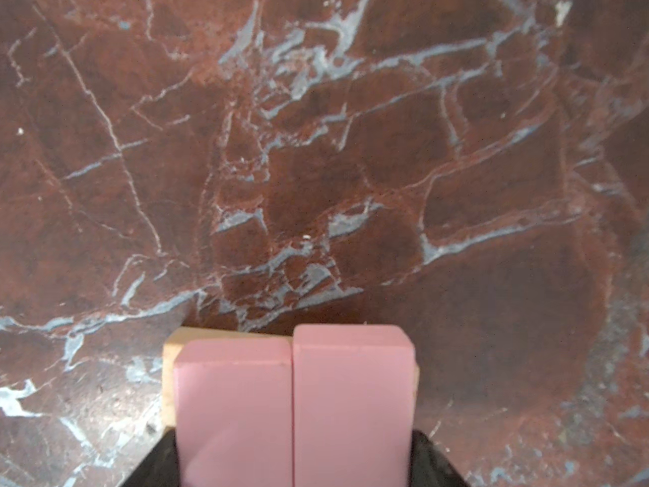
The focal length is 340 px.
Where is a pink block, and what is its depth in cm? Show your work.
Location: (233, 377)
Endpoints: (177, 444), (291, 444)
Size in the image = 291 - 177 = 114 px
Physical size ≈ 2.9 cm
Distance from the camera = focal length * physical size / size in the image = 340 * 2.9 / 114 = 8.6 cm
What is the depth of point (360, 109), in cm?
10.4
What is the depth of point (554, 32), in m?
0.10
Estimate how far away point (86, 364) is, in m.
0.12
